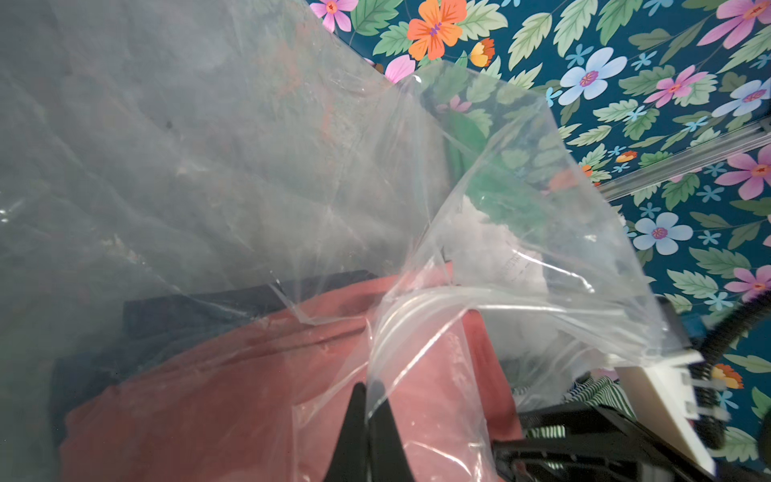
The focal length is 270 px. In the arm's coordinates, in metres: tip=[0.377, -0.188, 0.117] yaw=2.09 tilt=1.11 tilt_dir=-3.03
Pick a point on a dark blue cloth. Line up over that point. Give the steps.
Dark blue cloth: at (187, 308)
Going straight down, the gripper lands at: (269, 395)
Gap right in the image ≈ -0.056 m
Gap up in the image ≈ 0.040 m
Image right, in the arm's axes = (cos(yaw), sin(yaw)) = (cos(2.09), sin(2.09)) = (-0.496, 0.868)
Image up, in the arm's axes = (-sin(yaw), cos(yaw)) = (-0.868, -0.496)
Move = gap right × image right + gap up × image up = -0.056 × (-0.496, 0.868) + 0.040 × (-0.868, -0.496) = (-0.007, -0.068) m
Goal = tip + move = (0.377, -0.188) + (-0.007, -0.068) = (0.370, -0.256) m
Length of the move = √((-0.007)² + (-0.068)²) = 0.068 m
Lined up to begin with (within 0.02 m)? 0.068 ≥ 0.02, so no
